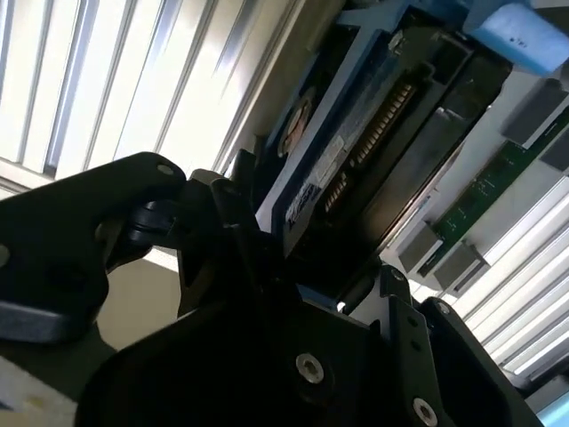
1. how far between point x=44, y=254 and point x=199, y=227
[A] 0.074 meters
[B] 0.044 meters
[B] 0.044 meters
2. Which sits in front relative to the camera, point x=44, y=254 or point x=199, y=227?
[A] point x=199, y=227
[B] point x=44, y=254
[B] point x=44, y=254
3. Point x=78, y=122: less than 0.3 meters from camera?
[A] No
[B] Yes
[B] Yes
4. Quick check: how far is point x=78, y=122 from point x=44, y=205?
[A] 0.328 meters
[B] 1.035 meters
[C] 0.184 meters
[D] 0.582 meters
[C] 0.184 meters
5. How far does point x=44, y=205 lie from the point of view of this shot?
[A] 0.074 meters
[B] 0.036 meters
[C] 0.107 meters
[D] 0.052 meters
[A] 0.074 meters
